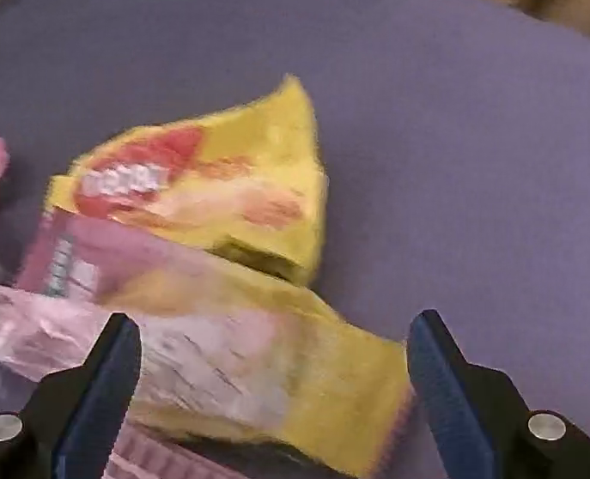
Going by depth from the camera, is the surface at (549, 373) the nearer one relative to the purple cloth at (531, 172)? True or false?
True
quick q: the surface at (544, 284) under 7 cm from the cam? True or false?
False
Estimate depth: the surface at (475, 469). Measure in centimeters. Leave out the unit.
7.7
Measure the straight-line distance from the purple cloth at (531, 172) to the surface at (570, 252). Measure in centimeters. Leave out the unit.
4.1
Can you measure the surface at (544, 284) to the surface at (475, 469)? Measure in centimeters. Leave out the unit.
11.8
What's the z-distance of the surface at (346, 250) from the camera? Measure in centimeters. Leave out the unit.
19.3
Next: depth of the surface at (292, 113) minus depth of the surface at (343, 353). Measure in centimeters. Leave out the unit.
4.5
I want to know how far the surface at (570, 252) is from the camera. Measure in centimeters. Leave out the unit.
18.3
